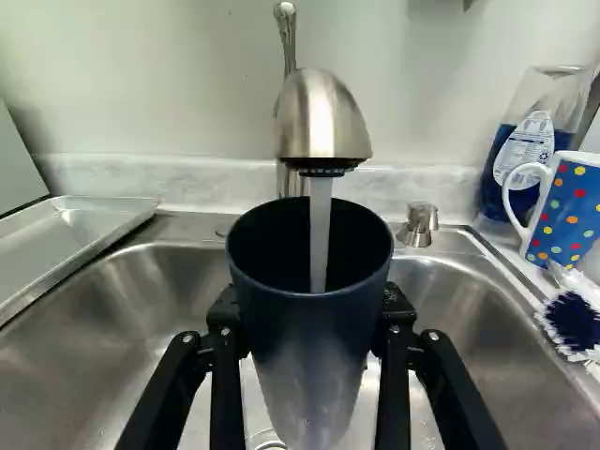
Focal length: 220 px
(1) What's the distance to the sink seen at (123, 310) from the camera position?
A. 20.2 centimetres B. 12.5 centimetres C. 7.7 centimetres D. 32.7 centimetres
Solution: D.
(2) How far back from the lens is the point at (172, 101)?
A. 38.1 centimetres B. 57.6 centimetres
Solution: A.
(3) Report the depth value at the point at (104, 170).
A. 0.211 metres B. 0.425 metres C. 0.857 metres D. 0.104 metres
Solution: B.
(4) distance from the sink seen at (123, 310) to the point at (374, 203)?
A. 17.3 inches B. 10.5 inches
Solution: A.
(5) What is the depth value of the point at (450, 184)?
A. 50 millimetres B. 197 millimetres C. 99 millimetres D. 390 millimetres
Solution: D.
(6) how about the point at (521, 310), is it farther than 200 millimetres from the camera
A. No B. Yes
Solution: B.
